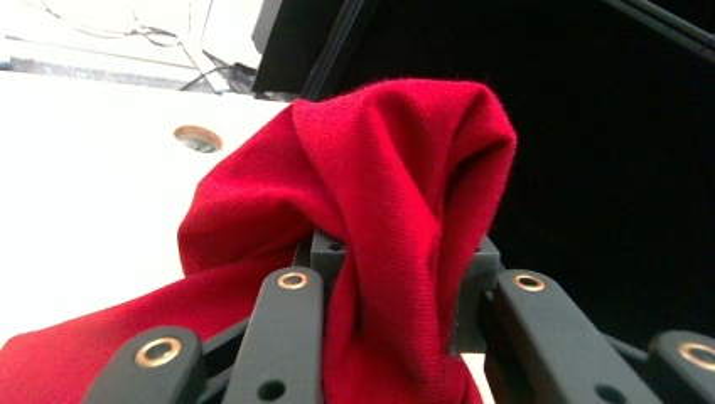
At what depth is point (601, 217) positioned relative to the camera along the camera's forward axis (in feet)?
3.360

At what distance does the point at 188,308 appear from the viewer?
10.5cm

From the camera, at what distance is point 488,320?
0.249 ft

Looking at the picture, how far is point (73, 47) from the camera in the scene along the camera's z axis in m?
1.425

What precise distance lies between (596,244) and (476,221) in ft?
3.867

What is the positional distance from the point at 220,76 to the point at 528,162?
58.38 inches

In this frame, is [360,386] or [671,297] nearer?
[360,386]

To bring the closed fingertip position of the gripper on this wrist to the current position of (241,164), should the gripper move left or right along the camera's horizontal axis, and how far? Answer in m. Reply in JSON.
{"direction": "left", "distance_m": 0.044}

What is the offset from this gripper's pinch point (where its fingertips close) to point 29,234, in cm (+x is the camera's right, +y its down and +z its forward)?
(-21.3, 1.4, 11.2)

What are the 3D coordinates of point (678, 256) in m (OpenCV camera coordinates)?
(0.833, 0.143, 0.934)

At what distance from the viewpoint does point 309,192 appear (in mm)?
91

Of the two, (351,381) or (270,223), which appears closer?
(351,381)

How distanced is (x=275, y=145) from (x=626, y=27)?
3.730 feet

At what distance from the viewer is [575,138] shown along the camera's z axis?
1029mm

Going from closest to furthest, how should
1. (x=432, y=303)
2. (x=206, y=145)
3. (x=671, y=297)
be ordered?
(x=432, y=303)
(x=206, y=145)
(x=671, y=297)

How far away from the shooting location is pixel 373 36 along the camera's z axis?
141.1 centimetres

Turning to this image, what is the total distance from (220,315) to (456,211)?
72 millimetres

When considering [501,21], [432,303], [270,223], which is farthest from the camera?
[501,21]

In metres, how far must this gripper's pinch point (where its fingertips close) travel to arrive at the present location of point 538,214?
1.152

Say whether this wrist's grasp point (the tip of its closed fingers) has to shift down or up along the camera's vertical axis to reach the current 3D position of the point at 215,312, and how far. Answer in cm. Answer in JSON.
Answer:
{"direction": "down", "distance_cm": 2.5}

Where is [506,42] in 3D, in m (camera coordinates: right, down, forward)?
(0.458, -0.482, 1.102)

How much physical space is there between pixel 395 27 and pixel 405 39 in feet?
0.213

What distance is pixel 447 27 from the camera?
4.012 ft

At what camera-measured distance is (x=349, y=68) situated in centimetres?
151.2

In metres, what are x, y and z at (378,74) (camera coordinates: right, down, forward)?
(0.090, -0.496, 1.429)

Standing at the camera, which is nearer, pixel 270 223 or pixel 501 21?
pixel 270 223

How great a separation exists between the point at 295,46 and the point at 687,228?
1.387 metres
